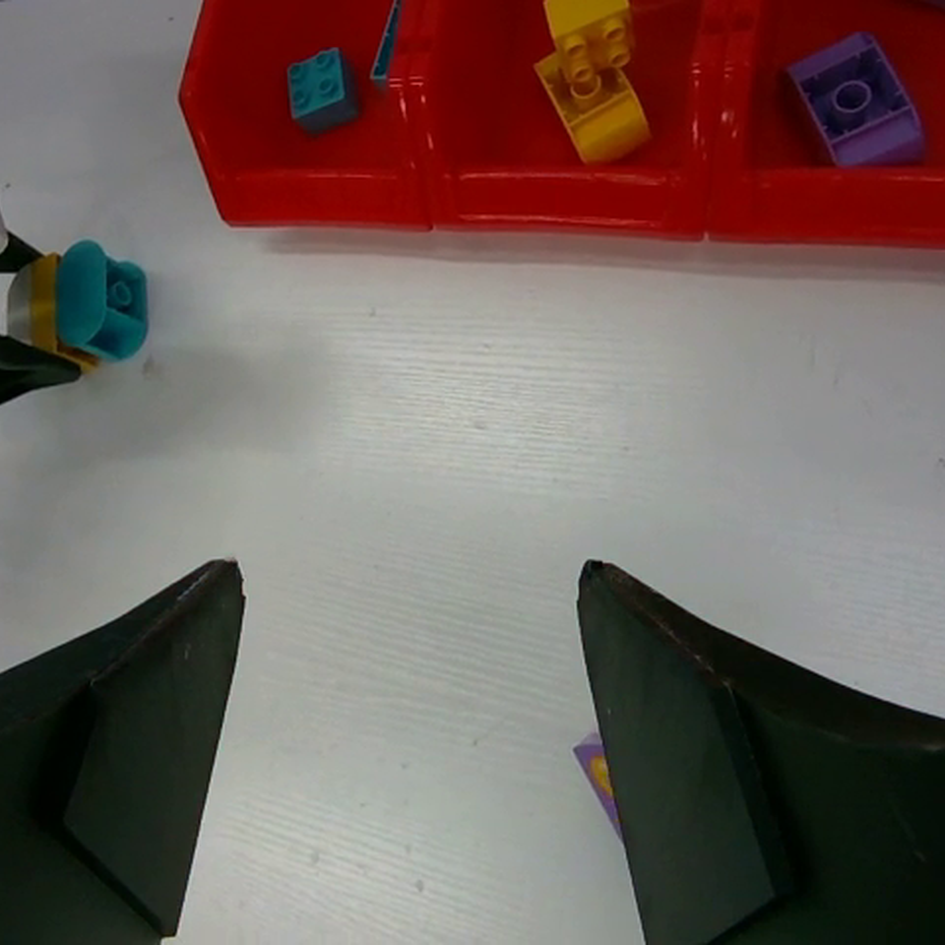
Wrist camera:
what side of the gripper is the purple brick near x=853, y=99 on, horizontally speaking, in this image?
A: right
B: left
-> A: right
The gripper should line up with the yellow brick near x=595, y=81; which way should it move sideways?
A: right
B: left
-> A: right
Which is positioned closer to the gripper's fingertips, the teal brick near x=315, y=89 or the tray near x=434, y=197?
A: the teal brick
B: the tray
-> B: the tray
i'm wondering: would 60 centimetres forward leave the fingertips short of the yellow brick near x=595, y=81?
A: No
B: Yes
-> A: No
